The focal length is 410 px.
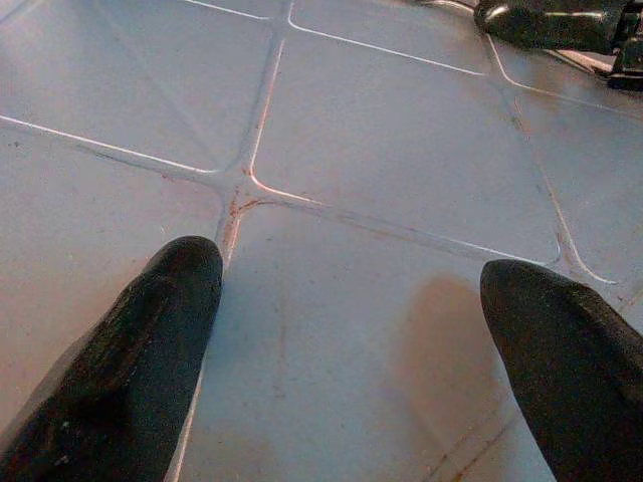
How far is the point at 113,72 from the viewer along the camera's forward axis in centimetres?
16.0

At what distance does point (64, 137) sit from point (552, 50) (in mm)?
241

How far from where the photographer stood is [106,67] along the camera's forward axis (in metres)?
0.162

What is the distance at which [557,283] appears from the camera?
8.0 centimetres

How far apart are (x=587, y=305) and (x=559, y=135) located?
0.134 meters

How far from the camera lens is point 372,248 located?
12.3 centimetres

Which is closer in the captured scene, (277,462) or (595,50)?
(277,462)

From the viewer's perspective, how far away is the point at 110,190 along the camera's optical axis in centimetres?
12.1

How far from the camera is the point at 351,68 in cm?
18.3

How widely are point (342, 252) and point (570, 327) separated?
6.4 cm

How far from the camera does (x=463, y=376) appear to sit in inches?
4.04

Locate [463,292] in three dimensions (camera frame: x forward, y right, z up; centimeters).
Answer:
(11.9, 4.1, -1.5)

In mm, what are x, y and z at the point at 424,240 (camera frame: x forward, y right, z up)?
(128, 32, 0)

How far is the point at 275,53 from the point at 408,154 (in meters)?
0.080

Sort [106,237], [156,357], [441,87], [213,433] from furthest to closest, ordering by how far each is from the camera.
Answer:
[441,87]
[106,237]
[213,433]
[156,357]

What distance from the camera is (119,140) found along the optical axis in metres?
0.137

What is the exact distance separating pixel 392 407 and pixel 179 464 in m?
0.048

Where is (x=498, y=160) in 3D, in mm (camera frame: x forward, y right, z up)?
(160, 69, 31)

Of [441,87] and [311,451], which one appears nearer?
[311,451]

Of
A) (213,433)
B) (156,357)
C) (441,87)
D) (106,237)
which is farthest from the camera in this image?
(441,87)

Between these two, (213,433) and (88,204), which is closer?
(213,433)

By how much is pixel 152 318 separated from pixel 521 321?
0.071 meters

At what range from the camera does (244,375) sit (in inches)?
3.75
